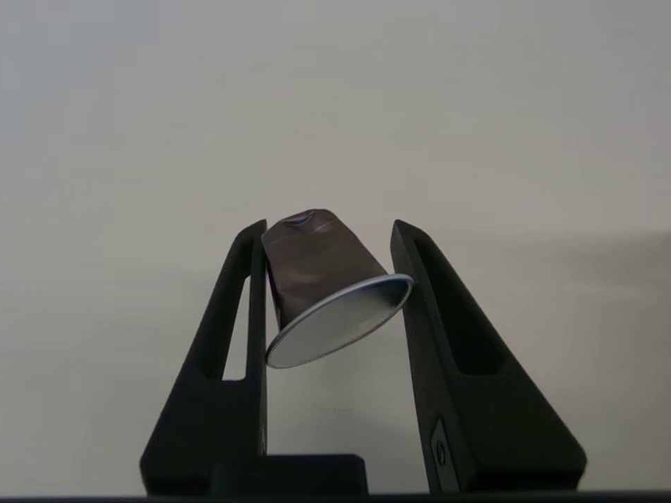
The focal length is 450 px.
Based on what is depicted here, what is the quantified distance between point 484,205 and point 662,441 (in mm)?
95

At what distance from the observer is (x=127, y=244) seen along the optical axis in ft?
0.66

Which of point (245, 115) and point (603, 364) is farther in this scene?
point (245, 115)

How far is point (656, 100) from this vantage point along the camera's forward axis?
0.585ft

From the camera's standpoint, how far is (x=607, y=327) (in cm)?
16.0

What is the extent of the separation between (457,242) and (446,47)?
3.48 inches

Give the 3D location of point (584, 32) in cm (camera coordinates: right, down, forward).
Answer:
(10.1, -8.9, 19.1)

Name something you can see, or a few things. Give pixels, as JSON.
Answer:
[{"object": "coffee capsule", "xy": [329, 286]}]

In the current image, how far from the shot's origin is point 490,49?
0.644ft

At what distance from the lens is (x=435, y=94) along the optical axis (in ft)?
0.64

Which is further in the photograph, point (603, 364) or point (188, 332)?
point (188, 332)

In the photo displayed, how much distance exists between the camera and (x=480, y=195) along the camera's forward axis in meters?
0.18

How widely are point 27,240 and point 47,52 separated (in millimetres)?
114

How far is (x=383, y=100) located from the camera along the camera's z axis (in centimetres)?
19.9

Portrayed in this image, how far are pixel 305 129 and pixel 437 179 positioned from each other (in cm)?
6.2

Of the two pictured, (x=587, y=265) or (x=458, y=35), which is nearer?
(x=587, y=265)

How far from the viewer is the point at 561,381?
157mm

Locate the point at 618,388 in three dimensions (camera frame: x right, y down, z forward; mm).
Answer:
(93, 45, 154)
